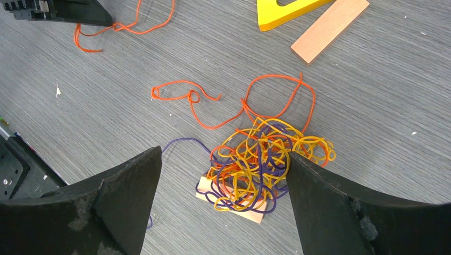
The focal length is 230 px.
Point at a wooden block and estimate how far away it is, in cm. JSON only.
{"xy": [345, 10], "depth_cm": 21.5}
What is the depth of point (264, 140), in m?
0.224
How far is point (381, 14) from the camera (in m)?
0.217
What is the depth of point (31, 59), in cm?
36.3
